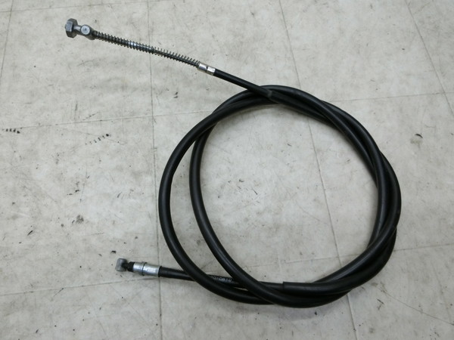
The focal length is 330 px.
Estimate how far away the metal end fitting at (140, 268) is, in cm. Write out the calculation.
Opposite edges: (115, 264), (159, 271)
Actual size ~ 3.5 cm
Size in pixels = sqrt((159 - 115)**2 + (271 - 264)**2) = 45 px
Distance from the camera = focal length * actual size / size in pixels = 330 * 3.5 / 45 = 25.7 cm
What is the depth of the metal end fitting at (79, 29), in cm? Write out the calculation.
Opposite edges: (64, 27), (94, 30)
Actual size ~ 2.7 cm
Size in pixels = sqrt((94 - 64)**2 + (30 - 27)**2) = 30 px
Distance from the camera = focal length * actual size / size in pixels = 330 * 2.7 / 30 = 29.7 cm
